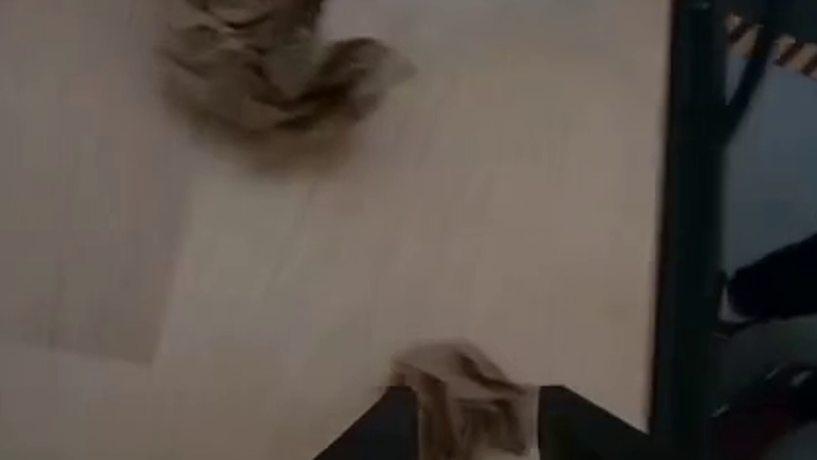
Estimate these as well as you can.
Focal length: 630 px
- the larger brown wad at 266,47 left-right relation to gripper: left
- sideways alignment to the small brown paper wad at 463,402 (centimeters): left: 0.2
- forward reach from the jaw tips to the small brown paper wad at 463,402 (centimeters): 2.4
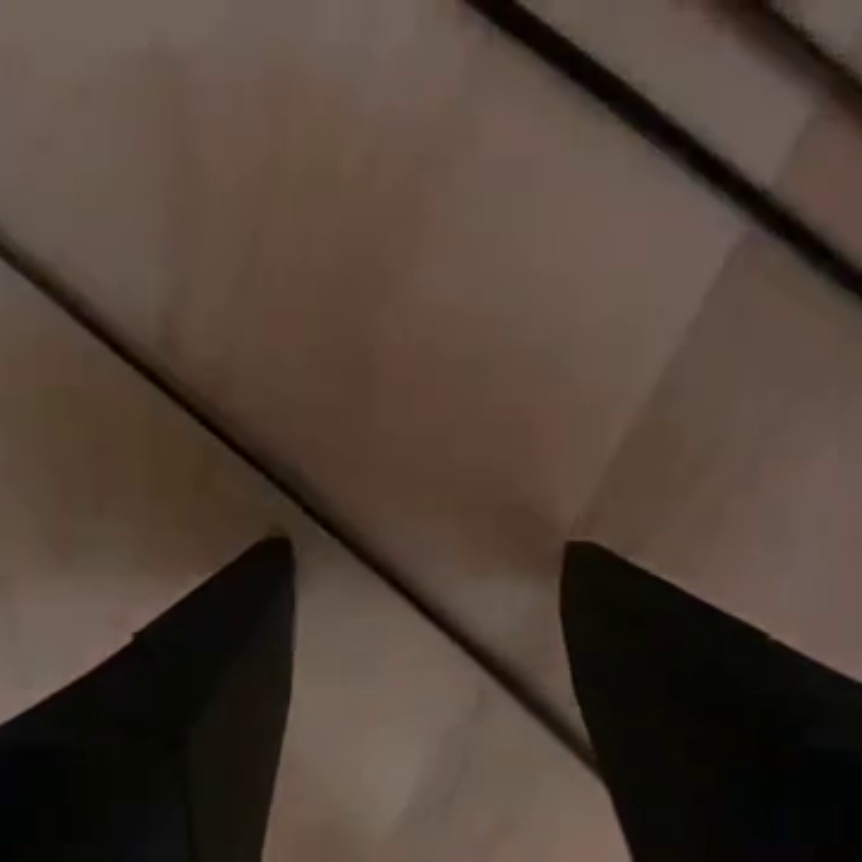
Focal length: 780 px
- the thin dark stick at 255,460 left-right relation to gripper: left
